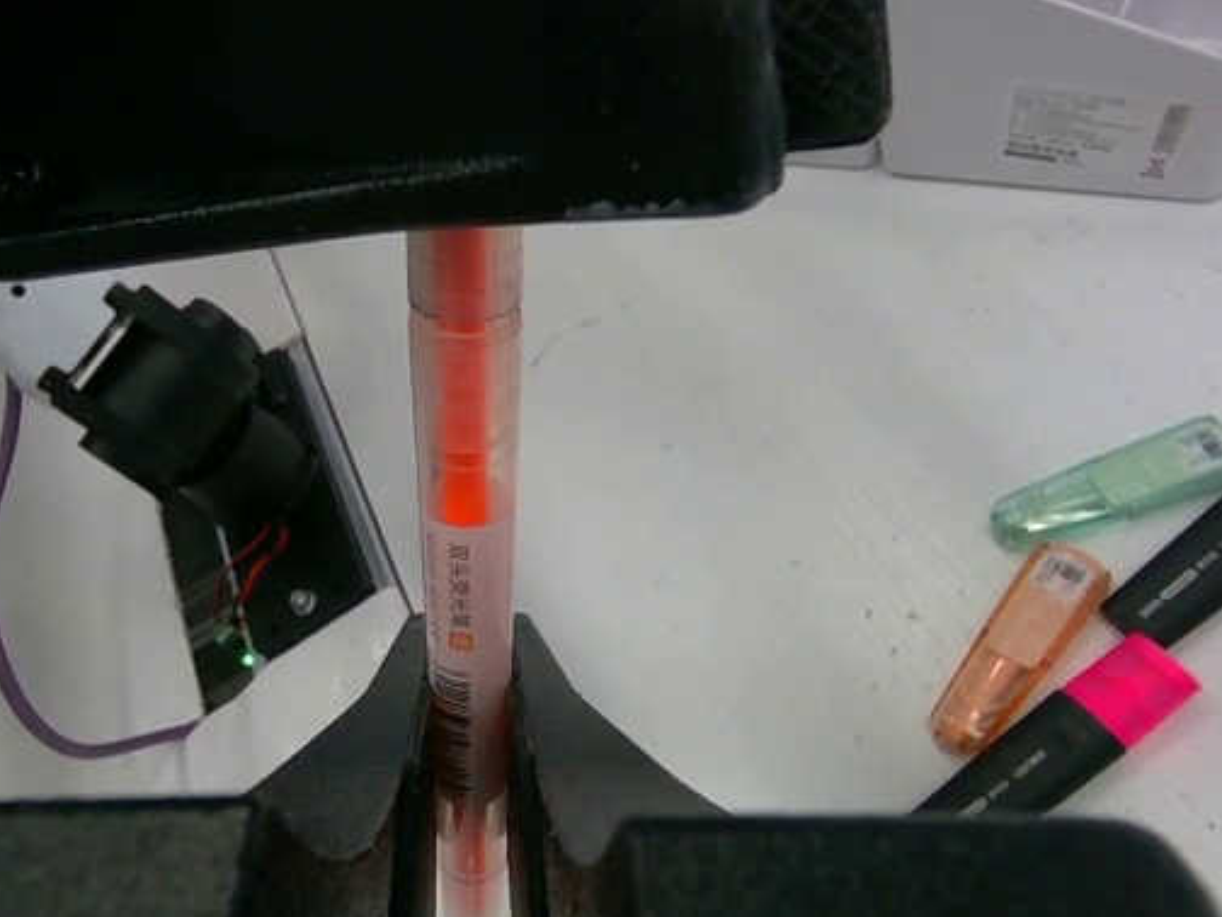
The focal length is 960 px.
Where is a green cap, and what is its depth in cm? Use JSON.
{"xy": [1121, 479], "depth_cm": 34.5}
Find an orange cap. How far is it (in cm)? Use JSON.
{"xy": [1019, 644], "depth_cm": 33.4}
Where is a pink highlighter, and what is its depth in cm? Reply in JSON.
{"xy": [1121, 690], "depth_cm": 31.1}
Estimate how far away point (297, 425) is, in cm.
54.7
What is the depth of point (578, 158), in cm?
6.1
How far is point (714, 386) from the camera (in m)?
0.455
